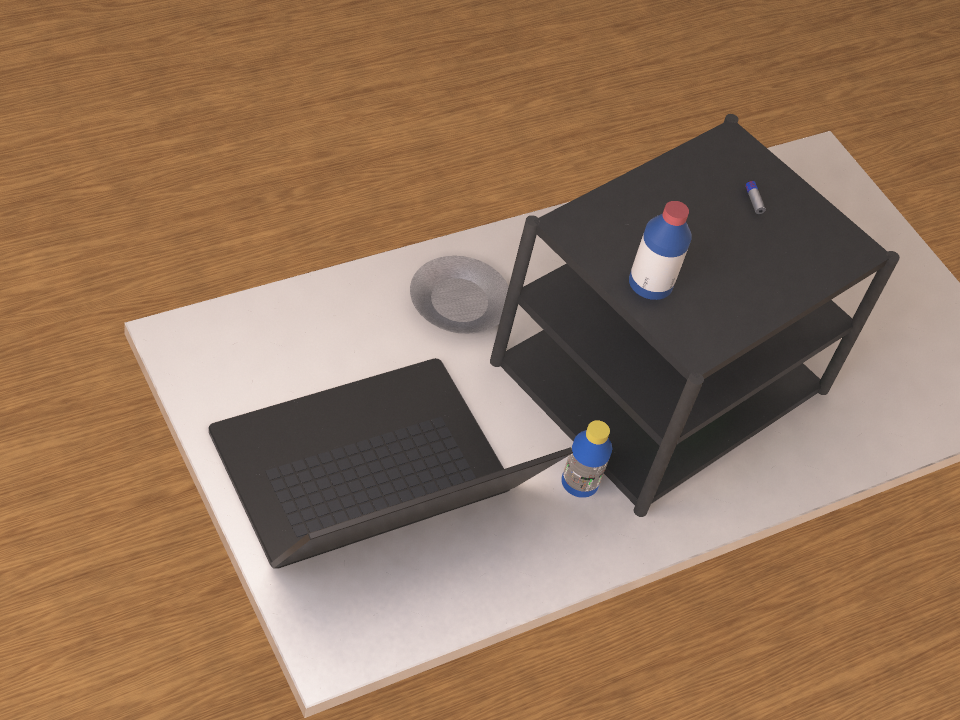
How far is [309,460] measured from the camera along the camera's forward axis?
2.136m

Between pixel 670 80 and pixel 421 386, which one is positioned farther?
pixel 670 80

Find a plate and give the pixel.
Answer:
(459, 294)

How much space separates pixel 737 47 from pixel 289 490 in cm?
262.6

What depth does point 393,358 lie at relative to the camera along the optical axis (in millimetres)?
2285

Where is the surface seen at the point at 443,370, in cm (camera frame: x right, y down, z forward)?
(-5.2, 1.5, 227.0)

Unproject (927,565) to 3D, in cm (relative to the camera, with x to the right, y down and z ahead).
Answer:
(94.2, 43.2, 333.5)

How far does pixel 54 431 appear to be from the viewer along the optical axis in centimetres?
320.8

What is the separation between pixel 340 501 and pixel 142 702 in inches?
38.62

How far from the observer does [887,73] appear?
171.40 inches

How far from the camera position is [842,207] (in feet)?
8.634

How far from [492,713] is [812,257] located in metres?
1.240

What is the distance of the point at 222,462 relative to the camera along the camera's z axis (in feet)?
6.970

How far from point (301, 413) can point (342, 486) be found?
5.18 inches

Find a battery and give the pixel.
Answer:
[755,197]

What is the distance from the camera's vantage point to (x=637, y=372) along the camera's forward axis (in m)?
2.132

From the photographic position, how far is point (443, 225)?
3734 mm

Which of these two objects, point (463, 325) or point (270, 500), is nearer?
point (270, 500)

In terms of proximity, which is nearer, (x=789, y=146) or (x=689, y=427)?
(x=689, y=427)
